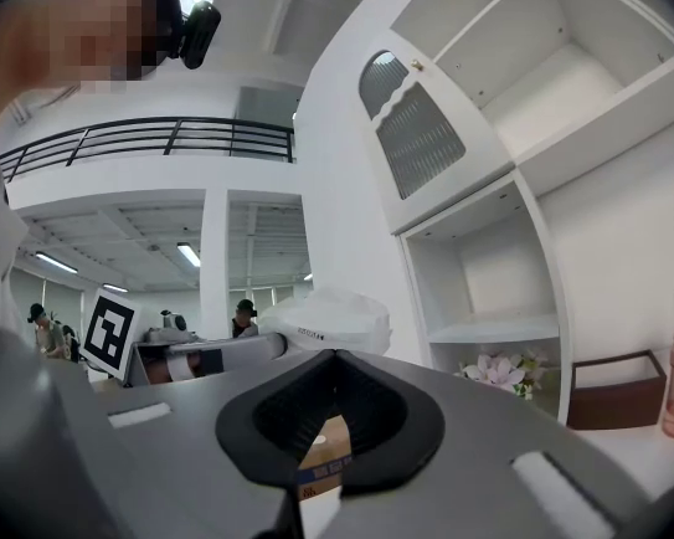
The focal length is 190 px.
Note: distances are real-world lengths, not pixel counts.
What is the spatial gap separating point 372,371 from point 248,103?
431.5 centimetres

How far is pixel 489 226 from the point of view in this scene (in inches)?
17.09

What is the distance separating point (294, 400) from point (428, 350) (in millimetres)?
396

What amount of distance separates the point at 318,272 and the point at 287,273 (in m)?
3.431

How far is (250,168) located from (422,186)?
6.449 ft

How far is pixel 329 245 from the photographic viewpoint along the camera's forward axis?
1.363 m

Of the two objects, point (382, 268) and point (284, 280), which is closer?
point (382, 268)

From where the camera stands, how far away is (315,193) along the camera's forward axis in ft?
5.025

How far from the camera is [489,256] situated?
0.445m

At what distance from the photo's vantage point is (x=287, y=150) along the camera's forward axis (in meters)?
2.163

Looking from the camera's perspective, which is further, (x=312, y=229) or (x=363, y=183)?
(x=312, y=229)

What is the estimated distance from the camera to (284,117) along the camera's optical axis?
9.889 ft

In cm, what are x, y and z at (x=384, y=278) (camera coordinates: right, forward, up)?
(21.6, 84.8, -4.4)

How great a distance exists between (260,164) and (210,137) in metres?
0.950

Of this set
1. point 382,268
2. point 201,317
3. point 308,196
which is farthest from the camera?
point 308,196

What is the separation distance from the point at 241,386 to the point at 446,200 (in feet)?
1.266

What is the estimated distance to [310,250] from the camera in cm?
173.4

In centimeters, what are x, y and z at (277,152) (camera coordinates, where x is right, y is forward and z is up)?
(-79.7, 214.2, 154.2)

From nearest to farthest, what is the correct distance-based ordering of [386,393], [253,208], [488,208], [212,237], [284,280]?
[386,393] → [488,208] → [212,237] → [253,208] → [284,280]

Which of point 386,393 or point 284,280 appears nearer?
point 386,393

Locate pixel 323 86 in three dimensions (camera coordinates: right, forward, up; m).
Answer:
(-0.130, 1.277, 1.691)

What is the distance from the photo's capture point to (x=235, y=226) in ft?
7.851

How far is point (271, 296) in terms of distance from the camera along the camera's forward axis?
4.925 metres
